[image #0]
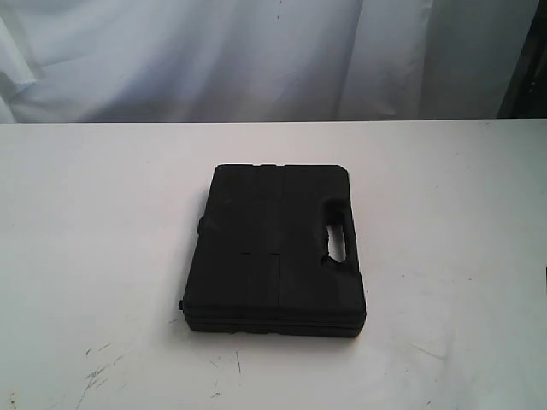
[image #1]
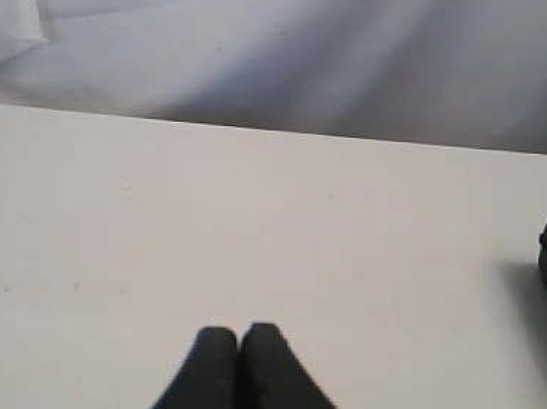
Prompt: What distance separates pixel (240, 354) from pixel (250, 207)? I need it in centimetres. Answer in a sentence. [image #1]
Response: The straight-line distance between pixel (240, 354) and pixel (250, 207) is 45.4 centimetres.

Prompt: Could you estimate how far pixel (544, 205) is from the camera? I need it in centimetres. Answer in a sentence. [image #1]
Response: From the lens, pixel (544, 205) is about 61.0 centimetres away.

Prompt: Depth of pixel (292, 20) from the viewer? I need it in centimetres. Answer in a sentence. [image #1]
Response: The distance from the camera to pixel (292, 20) is 81.1 centimetres.

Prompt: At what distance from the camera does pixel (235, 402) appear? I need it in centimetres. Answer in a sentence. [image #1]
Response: The camera sees pixel (235, 402) at a depth of 9.5 centimetres.

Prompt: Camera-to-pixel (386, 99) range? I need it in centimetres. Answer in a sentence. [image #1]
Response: The camera sees pixel (386, 99) at a depth of 88.1 centimetres.

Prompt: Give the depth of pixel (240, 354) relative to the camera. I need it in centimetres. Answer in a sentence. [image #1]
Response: The camera depth at pixel (240, 354) is 10.3 centimetres.

